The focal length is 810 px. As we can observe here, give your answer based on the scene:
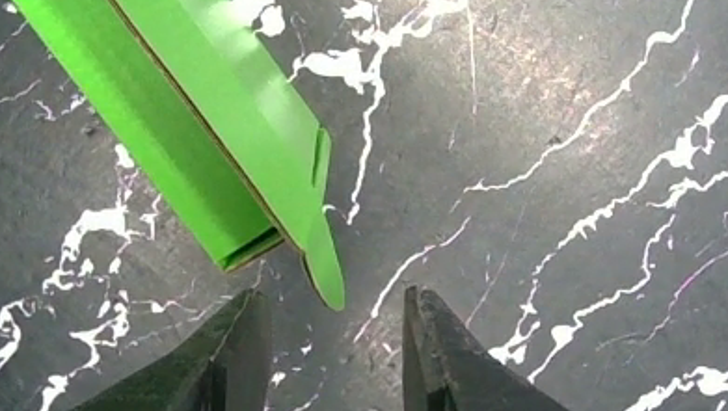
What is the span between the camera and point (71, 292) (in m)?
0.249

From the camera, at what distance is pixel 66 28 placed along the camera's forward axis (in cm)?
15.4

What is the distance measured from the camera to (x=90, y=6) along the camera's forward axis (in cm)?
15.1

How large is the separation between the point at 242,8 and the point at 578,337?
0.148 metres

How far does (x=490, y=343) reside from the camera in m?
0.262

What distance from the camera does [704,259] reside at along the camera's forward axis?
260 millimetres

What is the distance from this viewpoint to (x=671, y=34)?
0.242 meters

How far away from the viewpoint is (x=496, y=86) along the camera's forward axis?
0.242 metres

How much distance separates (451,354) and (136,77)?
0.086m

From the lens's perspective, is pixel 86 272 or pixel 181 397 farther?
pixel 86 272

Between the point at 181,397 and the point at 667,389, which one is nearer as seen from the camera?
the point at 181,397

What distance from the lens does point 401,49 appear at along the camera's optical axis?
0.780 feet

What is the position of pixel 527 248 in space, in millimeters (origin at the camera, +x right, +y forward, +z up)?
(52, 255, -14)

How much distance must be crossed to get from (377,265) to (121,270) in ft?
0.257

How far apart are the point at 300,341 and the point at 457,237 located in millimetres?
60

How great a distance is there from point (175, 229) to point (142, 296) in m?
0.024

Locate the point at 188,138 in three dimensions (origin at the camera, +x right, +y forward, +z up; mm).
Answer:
(-34, 159, 13)

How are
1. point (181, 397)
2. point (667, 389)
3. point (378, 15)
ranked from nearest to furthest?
point (181, 397) → point (378, 15) → point (667, 389)

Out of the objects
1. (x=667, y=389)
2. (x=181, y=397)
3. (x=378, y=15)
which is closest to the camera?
(x=181, y=397)

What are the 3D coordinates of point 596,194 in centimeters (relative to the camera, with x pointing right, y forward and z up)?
(7.3, 25.2, 0.3)

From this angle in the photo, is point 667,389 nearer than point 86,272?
No

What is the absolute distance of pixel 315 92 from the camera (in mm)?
239

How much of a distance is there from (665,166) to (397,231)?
86 mm
